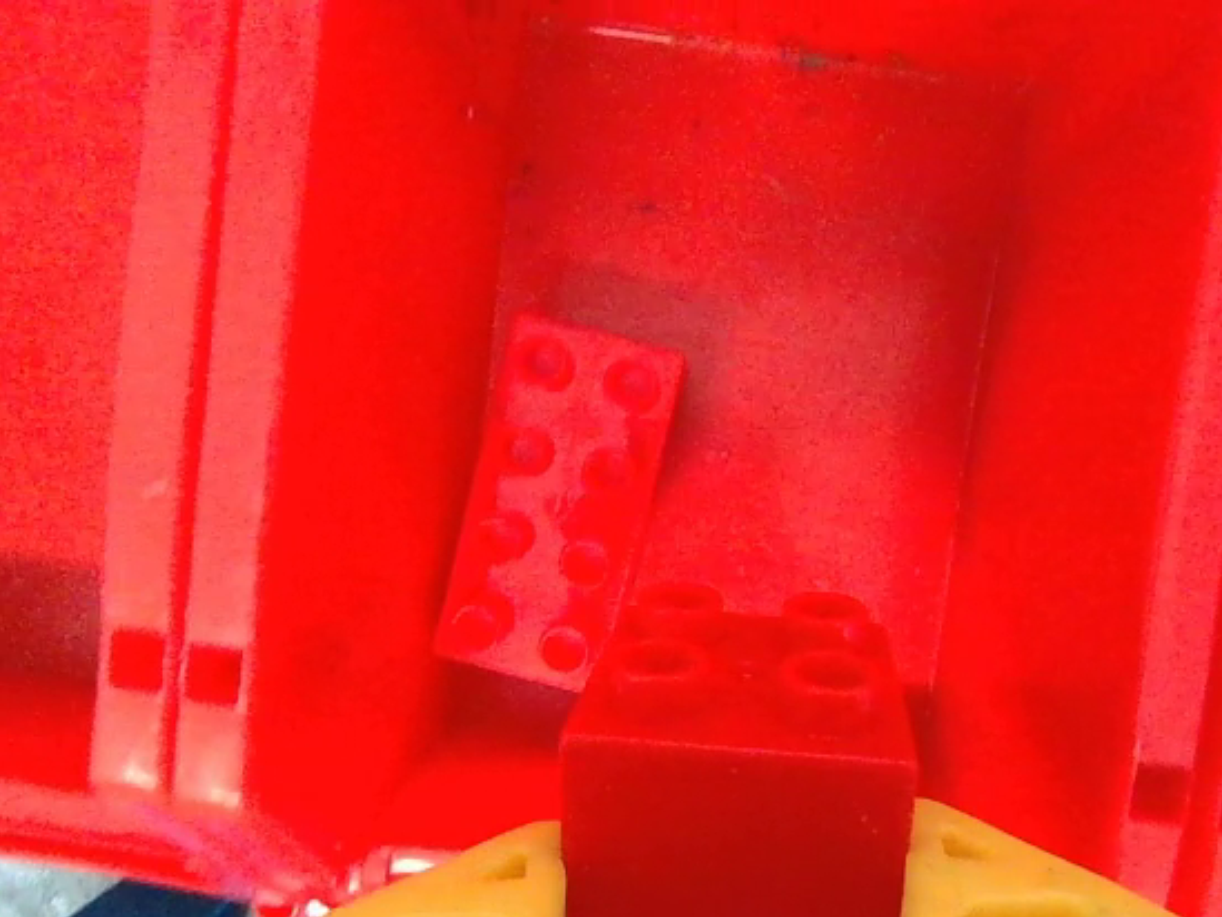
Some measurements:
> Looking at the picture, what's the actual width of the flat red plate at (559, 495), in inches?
1.2 in
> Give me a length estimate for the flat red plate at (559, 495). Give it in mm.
63 mm
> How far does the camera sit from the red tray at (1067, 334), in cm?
13.4 cm
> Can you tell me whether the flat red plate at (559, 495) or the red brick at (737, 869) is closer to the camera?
The red brick
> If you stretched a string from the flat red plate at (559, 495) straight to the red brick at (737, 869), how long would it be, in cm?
9.3 cm
